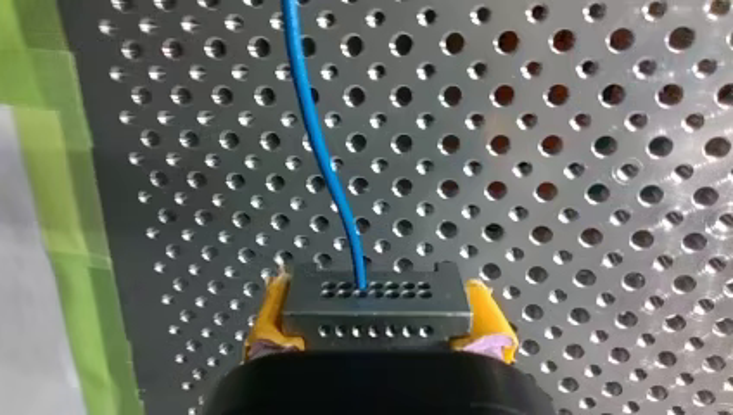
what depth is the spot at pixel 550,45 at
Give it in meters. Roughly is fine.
0.20
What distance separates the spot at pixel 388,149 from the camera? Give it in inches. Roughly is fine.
9
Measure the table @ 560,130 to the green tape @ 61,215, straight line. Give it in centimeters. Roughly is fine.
25
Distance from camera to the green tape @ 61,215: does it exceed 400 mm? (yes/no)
No.
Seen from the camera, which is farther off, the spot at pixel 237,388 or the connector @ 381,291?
connector @ 381,291
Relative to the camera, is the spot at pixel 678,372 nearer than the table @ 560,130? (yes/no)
No.
